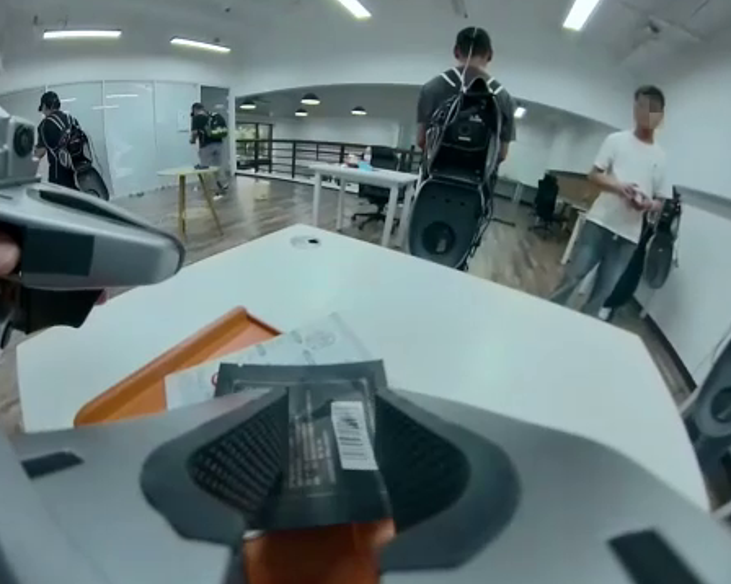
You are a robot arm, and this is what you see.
how far is the surface at (x=283, y=165) from the dark packet near (x=315, y=452) in real life
[feet] Return JSON. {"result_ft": 18.8}
how far away is the surface at (x=255, y=178) from the camera in this shot
[feet] Return JSON. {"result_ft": 16.4}
Which sits closer to the camera, the surface at (x=283, y=165) or the dark packet near (x=315, y=452), in this frame? Return JSON. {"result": "dark packet near (x=315, y=452)"}
